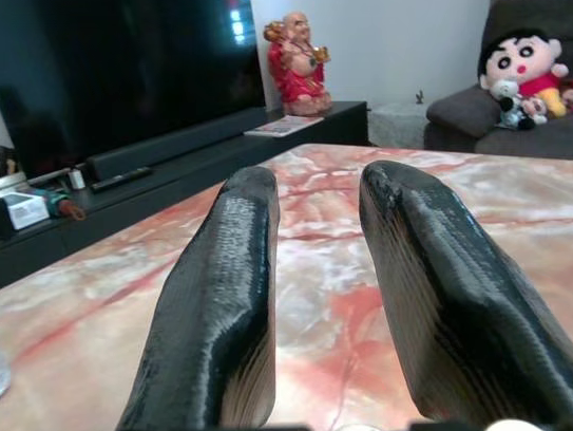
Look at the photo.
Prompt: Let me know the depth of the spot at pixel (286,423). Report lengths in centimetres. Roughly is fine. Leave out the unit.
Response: 25

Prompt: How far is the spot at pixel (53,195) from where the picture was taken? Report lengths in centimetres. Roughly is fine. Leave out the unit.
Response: 109

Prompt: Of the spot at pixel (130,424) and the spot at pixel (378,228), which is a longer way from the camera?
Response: spot at pixel (378,228)

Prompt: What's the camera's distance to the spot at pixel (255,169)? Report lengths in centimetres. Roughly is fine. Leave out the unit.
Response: 9

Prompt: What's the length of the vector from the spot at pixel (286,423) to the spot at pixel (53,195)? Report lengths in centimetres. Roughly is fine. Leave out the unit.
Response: 104

